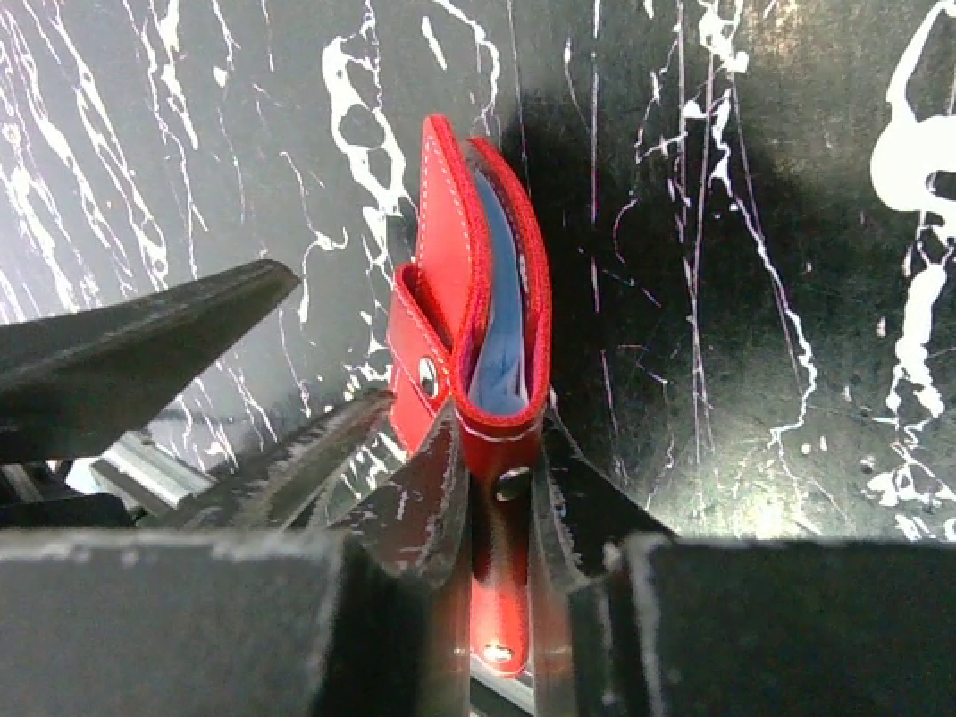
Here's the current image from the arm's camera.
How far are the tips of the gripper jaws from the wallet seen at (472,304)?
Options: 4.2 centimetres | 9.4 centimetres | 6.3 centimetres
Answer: 4.2 centimetres
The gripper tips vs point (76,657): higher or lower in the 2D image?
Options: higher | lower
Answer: higher
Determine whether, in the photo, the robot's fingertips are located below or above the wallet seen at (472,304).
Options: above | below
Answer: below
